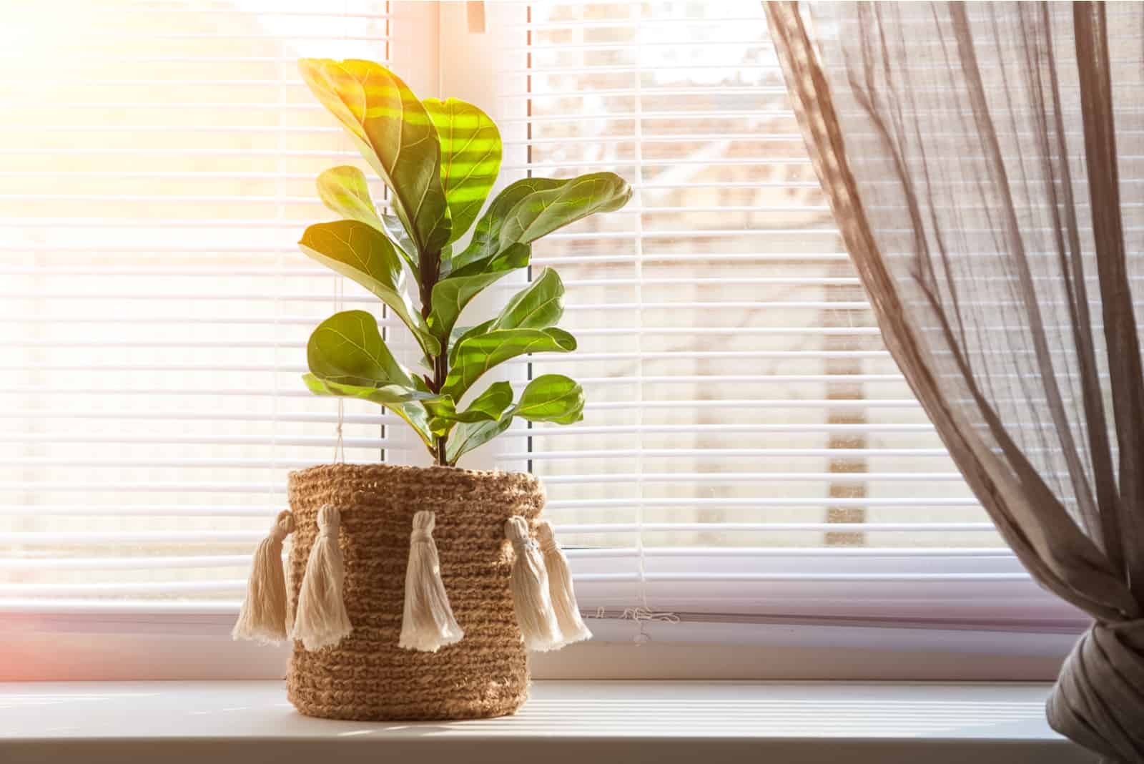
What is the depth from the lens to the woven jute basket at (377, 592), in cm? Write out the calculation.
Edges: (288, 503), (544, 503)
True size across the line of sight ~ 20.2 cm
Size in pixels = 544 - 288 = 256 px
Focal length ~ 2700 px
Distance = focal length * true size / size in pixels = 2700 * 20.2 / 256 = 213.0 cm
